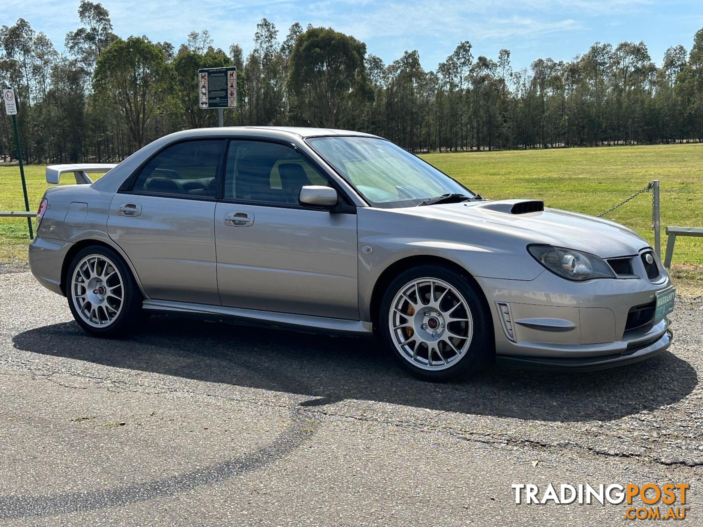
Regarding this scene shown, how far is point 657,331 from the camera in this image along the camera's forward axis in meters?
4.83

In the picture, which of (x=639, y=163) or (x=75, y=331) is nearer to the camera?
(x=75, y=331)

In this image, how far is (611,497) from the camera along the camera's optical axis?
3.21m

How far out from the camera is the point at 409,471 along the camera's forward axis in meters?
3.49

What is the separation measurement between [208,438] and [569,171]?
118 feet

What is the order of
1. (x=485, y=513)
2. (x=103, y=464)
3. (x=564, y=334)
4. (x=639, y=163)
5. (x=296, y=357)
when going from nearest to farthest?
(x=485, y=513), (x=103, y=464), (x=564, y=334), (x=296, y=357), (x=639, y=163)

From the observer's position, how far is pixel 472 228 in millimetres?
4727

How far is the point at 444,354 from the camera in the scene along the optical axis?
4824mm

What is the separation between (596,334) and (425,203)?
4.99 ft

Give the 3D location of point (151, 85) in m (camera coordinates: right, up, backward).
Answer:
(-16.61, 14.82, -63.12)

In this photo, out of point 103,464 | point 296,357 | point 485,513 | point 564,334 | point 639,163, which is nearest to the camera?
point 485,513

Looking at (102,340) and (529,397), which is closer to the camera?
(529,397)

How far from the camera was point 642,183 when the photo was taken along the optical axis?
89.3 ft

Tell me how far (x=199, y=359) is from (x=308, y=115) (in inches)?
2847

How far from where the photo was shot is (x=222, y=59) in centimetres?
6825

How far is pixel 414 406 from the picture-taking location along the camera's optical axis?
14.4 feet

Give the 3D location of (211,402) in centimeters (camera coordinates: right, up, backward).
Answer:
(-84, -84, -455)

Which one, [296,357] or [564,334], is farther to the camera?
[296,357]

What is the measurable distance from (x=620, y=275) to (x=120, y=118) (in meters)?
79.8

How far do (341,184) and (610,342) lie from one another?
2019 mm

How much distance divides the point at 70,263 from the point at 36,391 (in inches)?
68.0

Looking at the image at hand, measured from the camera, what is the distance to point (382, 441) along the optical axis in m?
3.87

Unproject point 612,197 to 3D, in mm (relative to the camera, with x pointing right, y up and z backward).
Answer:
(7389, 1857, -21516)
